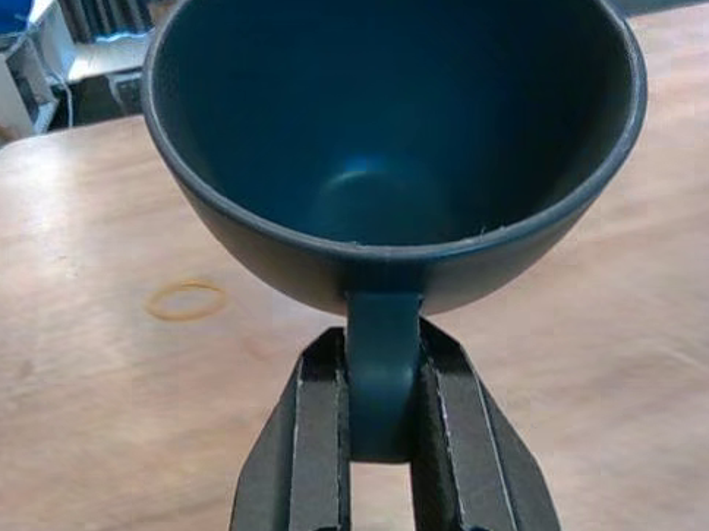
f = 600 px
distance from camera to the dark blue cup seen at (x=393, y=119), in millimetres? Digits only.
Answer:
157
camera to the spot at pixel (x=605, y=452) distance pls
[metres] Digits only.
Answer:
0.211
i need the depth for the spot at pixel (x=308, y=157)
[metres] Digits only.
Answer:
0.157
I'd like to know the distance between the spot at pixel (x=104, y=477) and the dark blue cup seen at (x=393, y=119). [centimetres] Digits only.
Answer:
17.4
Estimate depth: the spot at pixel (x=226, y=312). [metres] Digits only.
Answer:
0.304
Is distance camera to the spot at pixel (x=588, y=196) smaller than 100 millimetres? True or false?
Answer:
True.
